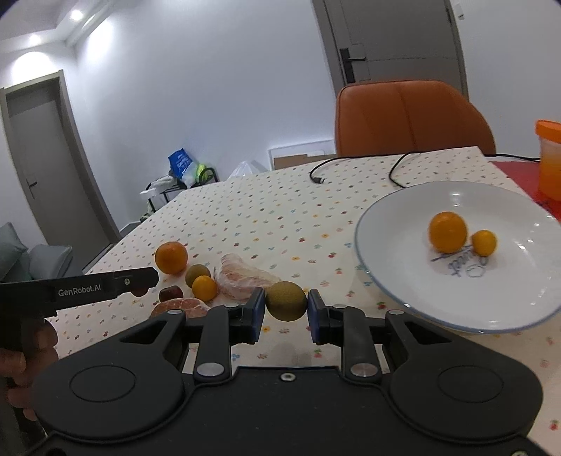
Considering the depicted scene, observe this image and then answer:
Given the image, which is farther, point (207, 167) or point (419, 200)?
point (207, 167)

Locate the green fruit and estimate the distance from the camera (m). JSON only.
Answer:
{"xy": [285, 300], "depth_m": 0.129}

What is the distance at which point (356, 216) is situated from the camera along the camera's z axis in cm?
31.4

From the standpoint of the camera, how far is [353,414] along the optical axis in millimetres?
42

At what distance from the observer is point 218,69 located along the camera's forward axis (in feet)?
5.03

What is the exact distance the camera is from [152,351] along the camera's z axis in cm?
5.9

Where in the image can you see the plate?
(386, 281)

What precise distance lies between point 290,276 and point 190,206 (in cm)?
33.9

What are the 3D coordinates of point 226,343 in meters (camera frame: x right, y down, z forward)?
(-0.018, 0.032, 0.069)

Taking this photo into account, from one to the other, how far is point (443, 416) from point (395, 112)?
0.70m

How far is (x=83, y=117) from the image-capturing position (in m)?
1.90

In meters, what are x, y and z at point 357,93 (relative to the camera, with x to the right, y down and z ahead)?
(0.173, -0.345, 0.572)

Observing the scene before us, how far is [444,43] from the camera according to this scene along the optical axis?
42.60 inches

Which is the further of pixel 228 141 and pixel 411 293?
pixel 228 141

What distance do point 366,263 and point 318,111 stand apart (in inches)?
63.38

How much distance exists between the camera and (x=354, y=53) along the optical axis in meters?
1.29

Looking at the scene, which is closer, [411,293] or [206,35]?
[411,293]

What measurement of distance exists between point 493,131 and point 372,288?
146.0 cm

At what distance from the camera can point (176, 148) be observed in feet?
6.36
